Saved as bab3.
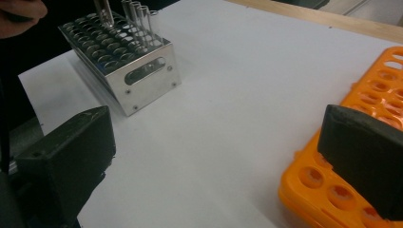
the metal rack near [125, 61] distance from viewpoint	0.266m
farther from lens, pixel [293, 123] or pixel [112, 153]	pixel [293, 123]
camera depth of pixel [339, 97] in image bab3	0.271m
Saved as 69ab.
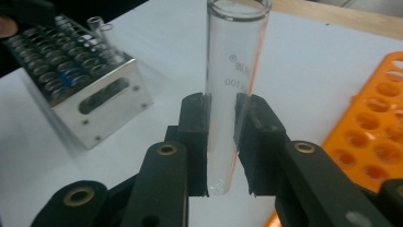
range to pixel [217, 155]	0.092m
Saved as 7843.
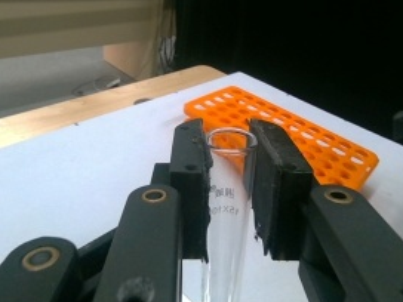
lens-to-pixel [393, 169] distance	0.486m
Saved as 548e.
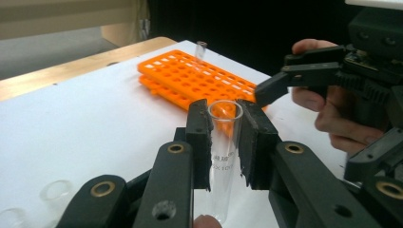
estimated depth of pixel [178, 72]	0.394m
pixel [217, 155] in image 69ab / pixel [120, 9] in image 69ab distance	0.728m
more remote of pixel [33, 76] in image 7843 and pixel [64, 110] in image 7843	pixel [33, 76] in image 7843
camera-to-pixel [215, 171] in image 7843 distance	0.091m
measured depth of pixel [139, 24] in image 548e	1.731m
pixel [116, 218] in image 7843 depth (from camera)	0.332m
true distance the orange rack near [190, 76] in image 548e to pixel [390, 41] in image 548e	0.290m
